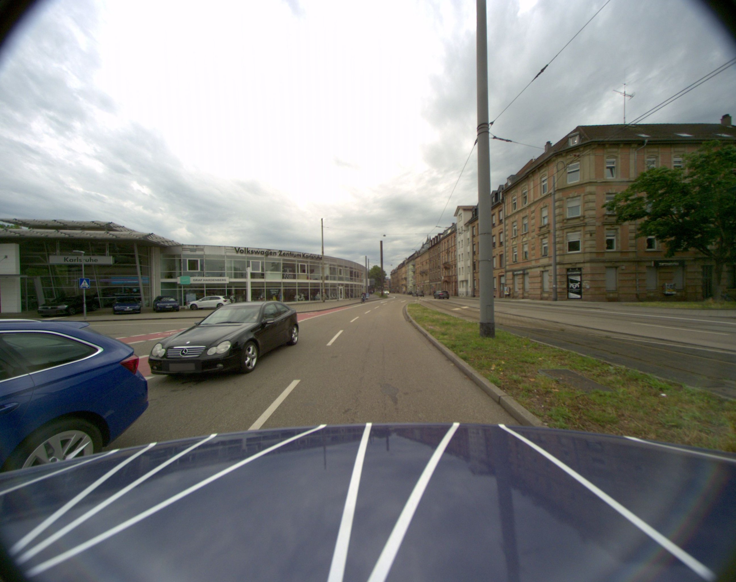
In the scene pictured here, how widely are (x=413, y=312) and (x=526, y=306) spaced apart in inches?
477

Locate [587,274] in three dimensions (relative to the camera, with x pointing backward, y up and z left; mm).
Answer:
(-25325, 1923, -21335)

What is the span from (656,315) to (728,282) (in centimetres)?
2242

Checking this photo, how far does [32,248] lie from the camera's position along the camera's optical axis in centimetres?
2513

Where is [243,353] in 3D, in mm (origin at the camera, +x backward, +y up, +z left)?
(-5030, -1151, 2458)

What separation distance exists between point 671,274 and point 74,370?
39785 mm

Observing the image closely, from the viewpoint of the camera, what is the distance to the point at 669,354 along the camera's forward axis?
6278 millimetres

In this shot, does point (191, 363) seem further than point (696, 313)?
No

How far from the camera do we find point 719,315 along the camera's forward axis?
45.3 ft

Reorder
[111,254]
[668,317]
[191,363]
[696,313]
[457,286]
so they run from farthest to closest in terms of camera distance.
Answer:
[457,286], [111,254], [696,313], [668,317], [191,363]

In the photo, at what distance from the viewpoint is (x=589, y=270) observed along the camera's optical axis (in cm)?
2521

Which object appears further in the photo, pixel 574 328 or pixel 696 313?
pixel 696 313

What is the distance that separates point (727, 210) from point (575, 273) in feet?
32.4

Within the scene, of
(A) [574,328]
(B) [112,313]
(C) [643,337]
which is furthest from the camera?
(B) [112,313]

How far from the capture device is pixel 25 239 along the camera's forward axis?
22952 millimetres

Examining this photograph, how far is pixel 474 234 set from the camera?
4848 cm

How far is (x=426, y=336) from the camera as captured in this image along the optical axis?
8.61 meters

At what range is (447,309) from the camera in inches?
831

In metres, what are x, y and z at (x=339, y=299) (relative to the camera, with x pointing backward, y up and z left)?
(-43.24, -0.99, 5.05)

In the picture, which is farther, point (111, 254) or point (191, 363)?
point (111, 254)

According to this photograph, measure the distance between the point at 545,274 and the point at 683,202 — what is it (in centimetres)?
1376

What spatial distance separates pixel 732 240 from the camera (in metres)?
17.2

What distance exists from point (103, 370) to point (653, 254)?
3826cm
